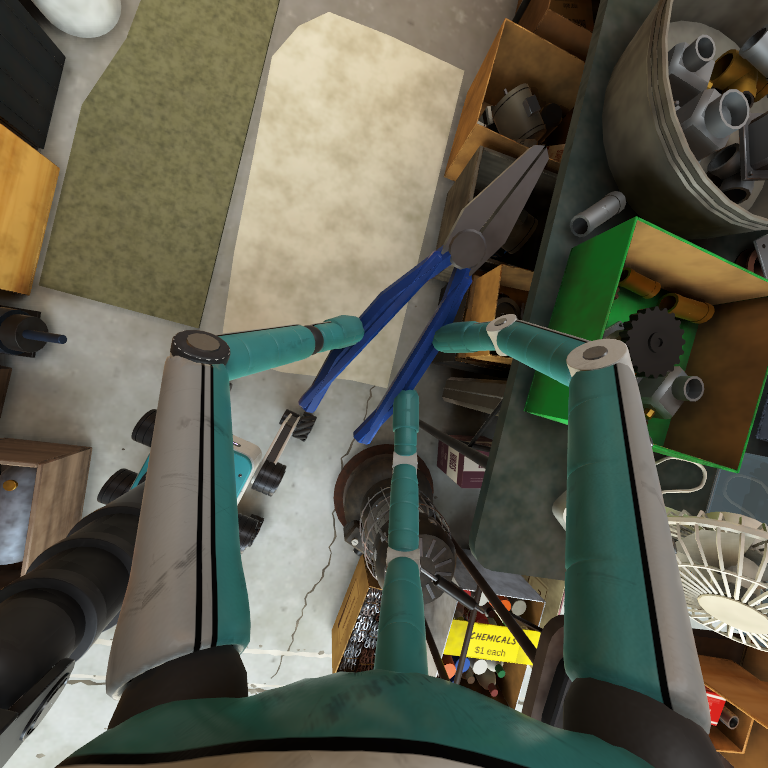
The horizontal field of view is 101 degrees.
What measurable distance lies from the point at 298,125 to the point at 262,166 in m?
0.200

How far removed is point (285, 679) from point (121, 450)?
105.8cm

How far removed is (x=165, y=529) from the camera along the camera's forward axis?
0.049 metres

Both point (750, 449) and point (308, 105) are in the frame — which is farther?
point (308, 105)

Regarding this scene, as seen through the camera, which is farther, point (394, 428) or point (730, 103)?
point (730, 103)

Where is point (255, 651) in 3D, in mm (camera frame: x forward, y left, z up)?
(1177, 485, -1010)

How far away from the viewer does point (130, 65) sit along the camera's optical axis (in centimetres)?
101.0

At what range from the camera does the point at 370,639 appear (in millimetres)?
1100

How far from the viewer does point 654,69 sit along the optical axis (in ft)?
1.387

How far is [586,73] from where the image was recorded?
53.3cm

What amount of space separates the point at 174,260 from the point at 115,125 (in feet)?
1.474

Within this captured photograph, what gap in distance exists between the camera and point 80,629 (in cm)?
36.7

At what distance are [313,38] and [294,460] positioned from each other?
4.981 feet

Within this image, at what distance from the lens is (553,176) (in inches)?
39.85

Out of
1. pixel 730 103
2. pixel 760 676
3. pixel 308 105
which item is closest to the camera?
pixel 730 103

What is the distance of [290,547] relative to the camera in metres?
1.183

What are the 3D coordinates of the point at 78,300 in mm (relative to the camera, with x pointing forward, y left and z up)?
(1022, 1001, 273)

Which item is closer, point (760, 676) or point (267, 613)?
point (760, 676)

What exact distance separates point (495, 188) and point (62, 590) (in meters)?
0.588

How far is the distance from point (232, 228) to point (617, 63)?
1.085 m

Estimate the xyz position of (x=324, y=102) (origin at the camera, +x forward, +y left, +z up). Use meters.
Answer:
(1.125, 0.215, 1.015)

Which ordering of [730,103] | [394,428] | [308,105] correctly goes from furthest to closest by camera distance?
[308,105] → [730,103] → [394,428]

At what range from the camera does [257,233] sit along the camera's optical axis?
1.106 metres
